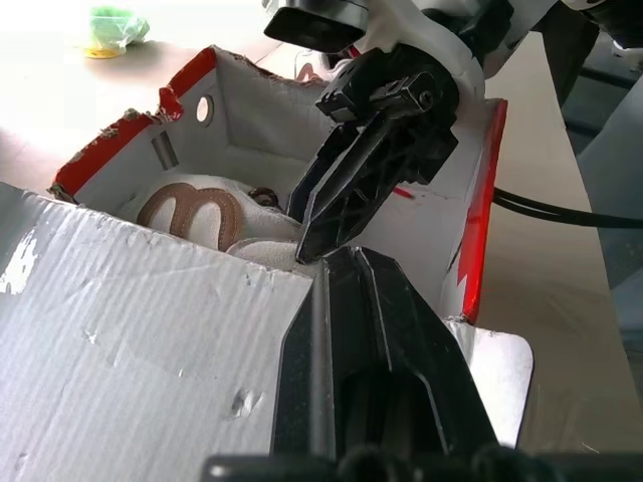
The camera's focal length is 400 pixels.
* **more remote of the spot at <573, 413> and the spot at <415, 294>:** spot at <573, 413>
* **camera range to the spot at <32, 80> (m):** 0.416
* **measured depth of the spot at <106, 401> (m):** 0.094
